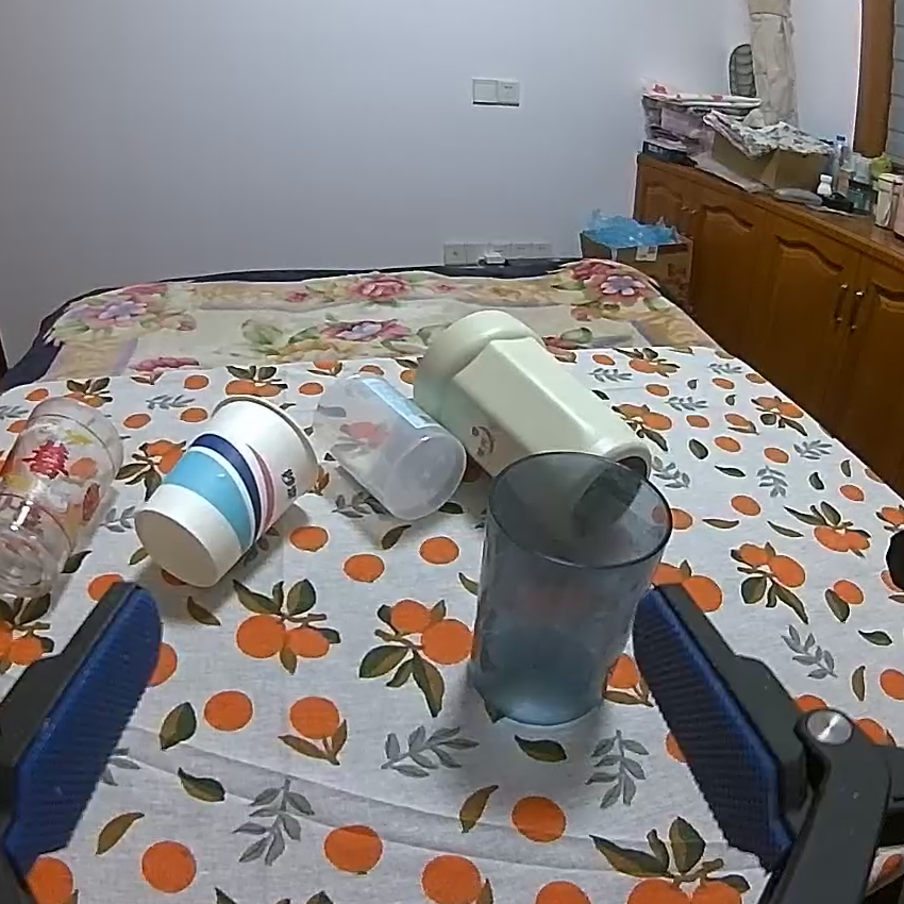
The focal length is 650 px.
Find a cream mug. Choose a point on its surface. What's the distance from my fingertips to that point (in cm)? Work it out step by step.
Where the fingertips would meet: pixel (399, 583), depth ≈ 13.1 cm
Cream mug: pixel (529, 398), depth ≈ 34.5 cm
Forward = object depth - fingertip depth = 34.5 - 13.1 = 21.4 cm
Right of the fingertips ≈ 6.9 cm
Down from the fingertips ≈ -4.3 cm
Distance = sqrt(forward^2 + right^2 + down^2) = sqrt(21.4^2 + 6.9^2 + (-4.3)^2) = 22.9 cm
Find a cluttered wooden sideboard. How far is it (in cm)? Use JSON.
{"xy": [883, 300], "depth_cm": 123.4}
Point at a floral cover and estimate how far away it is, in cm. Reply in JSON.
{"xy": [362, 312], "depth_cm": 135.3}
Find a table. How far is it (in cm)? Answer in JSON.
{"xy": [298, 769], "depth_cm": 22.6}
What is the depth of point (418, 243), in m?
2.33
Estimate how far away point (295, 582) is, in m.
0.32
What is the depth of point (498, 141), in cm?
218.8
